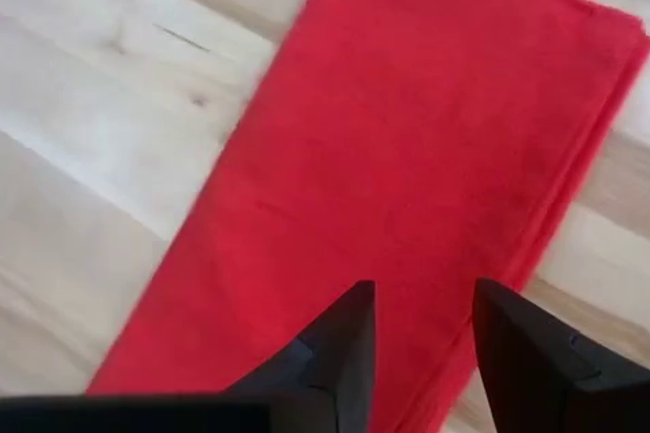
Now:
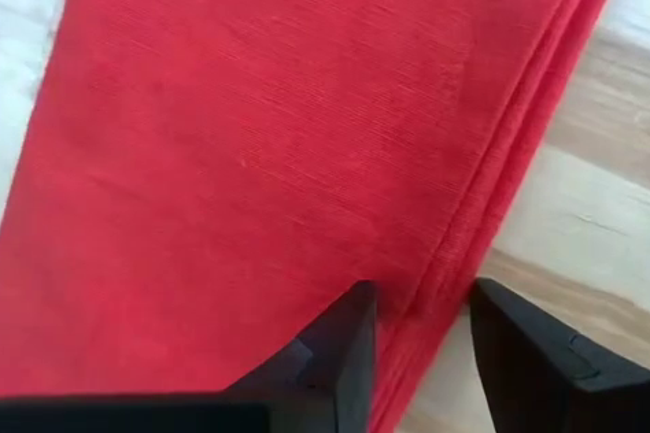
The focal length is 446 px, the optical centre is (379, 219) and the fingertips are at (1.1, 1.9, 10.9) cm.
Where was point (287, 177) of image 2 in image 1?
[399, 209]
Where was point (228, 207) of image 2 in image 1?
[352, 228]
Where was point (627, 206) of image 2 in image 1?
[642, 257]
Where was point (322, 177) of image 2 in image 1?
[425, 212]
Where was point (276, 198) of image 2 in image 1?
[389, 224]
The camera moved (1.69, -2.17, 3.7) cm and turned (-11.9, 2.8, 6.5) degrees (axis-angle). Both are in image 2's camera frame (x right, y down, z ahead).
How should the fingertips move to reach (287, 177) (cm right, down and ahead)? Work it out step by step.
Same point in image 1: (399, 209)
Lens distortion: small
Without the rotation = (399, 209) rotated by (11.9, -2.8, -6.5) degrees = (371, 114)
Parallax in x = 371 - 287 = 84 px
Pixels from centre = 371 - 379 = -8 px
Depth = (focal length · move right - pixels from centre · move ahead) / parallax = (446 · 1.69 - (-8) · 3.7) / 84 = (753.74 - (-29.6)) / 84 = 783.34 / 84 = 9.3 cm
Right of the camera = (x - centre x) · depth / focal length = (287 - 379) · 9.3 / 446 = -1.9 cm
Down from the camera = (y - centre y) · depth / focal length = (177 - 219) · 9.3 / 446 = -0.9 cm
Offset = (right, down, depth) - fingertips = (-1.9, -0.9, 9.3) - (1.1, 1.9, 10.9) = (-3.0, -2.8, -1.6) cm
Between the fingers? no
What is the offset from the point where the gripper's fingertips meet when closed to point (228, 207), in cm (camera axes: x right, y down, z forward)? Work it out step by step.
Same point in image 1: (352, 228)
Lens distortion: small
Without the rotation = (352, 228) rotated by (11.9, -2.8, -6.5) degrees = (325, 139)
Parallax in x = 325 - 228 = 97 px
Pixels from centre = 325 - 379 = -54 px
Depth = (focal length · move right - pixels from centre · move ahead) / parallax = (446 · 1.69 - (-54) · 3.7) / 97 = (753.74 - (-199.8)) / 97 = 953.54 / 97 = 9.8 cm
Right of the camera = (x - centre x) · depth / focal length = (228 - 379) · 9.8 / 446 = -3.3 cm
Down from the camera = (y - centre y) · depth / focal length = (207 - 219) · 9.8 / 446 = -0.3 cm
Offset = (right, down, depth) - fingertips = (-3.3, -0.3, 9.8) - (1.1, 1.9, 10.9) = (-4.4, -2.2, -1.1) cm
Between the fingers? no
